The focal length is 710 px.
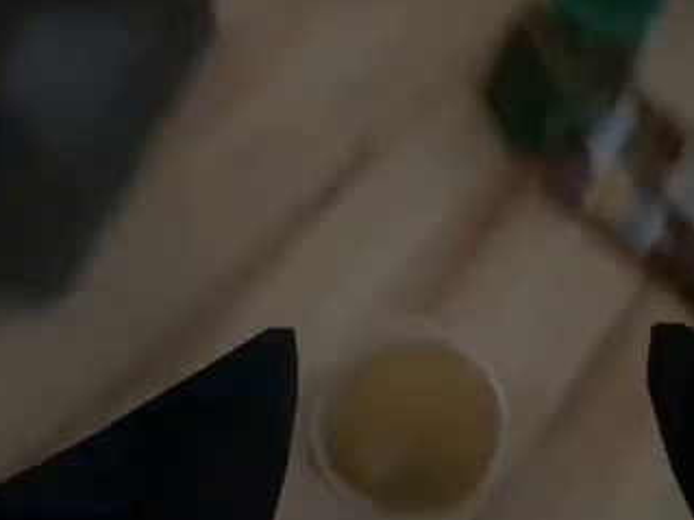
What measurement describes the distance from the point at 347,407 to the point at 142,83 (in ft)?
0.701

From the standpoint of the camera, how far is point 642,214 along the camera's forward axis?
1.077 ft

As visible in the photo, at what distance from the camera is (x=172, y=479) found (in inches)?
2.63

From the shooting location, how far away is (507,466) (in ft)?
1.009

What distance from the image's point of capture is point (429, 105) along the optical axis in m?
0.348

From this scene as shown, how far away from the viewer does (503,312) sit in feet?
1.063

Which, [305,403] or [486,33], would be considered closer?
[305,403]

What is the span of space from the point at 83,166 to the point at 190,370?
0.106 m

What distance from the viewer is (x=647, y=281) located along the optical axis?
33.1cm

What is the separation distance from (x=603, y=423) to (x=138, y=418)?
28.2cm

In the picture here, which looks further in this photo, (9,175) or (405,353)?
(9,175)

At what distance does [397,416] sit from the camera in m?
0.200

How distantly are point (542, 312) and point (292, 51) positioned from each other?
177 mm

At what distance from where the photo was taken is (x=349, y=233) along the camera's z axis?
32.9 cm

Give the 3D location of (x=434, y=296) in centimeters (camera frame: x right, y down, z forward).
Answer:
(4.1, 1.7, 32.4)

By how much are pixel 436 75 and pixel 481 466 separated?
0.217 m

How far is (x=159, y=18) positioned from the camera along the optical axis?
352 millimetres

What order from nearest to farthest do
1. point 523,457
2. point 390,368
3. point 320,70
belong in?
point 390,368 < point 523,457 < point 320,70

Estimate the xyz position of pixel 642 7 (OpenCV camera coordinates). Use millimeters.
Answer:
(110, -94, 249)

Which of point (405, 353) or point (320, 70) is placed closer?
point (405, 353)

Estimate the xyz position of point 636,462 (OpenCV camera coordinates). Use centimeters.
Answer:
(13.1, 9.2, 31.0)

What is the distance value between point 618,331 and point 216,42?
0.240m

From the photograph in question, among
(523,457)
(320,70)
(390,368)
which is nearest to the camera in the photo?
(390,368)
